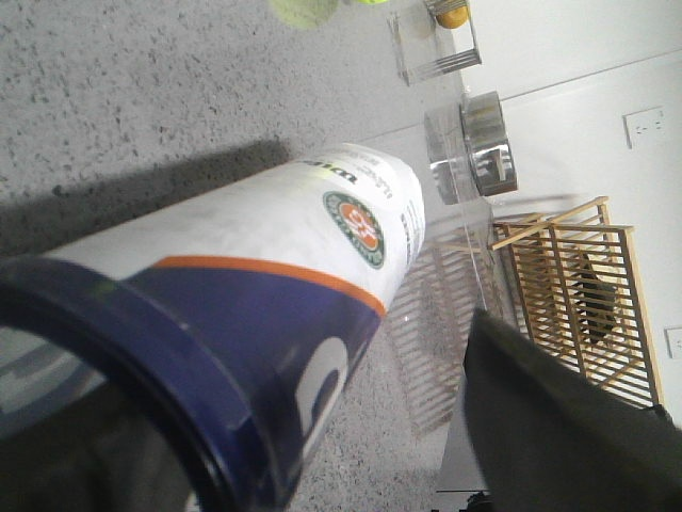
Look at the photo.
Can you estimate how far the spot at pixel <587, 108> is from the spot at pixel <342, 426>?
[a] 121.5 cm [b] 214.4 cm

[a] 121.5 cm

Find the distance between the spot at pixel <587, 108> and the camera.
[a] 127.2 cm [b] 264.8 cm [c] 551.1 cm

[a] 127.2 cm

distance camera the spot at pixel <342, 426>
[a] 5.4 cm [b] 29.3 cm [c] 9.5 cm [d] 16.7 cm

[b] 29.3 cm

How much deeper does the spot at pixel <288, 271> sit in the image than the spot at pixel <640, 436>?
[a] 2.4 cm [b] 0.8 cm [c] 1.4 cm [d] 4.1 cm

[d] 4.1 cm

I want to know how far the spot at pixel <662, 86> is from the camera.
[a] 121.2 cm [b] 211.3 cm

[a] 121.2 cm

Tell me how far into the scene the spot at pixel <81, 74> sits, measured from the camera.
[a] 16.7 cm [b] 7.7 cm

[a] 16.7 cm

Let me know the depth of the spot at pixel <613, 29>.
[a] 181.5 cm [b] 271.0 cm [c] 121.5 cm [d] 81.4 cm

[c] 121.5 cm

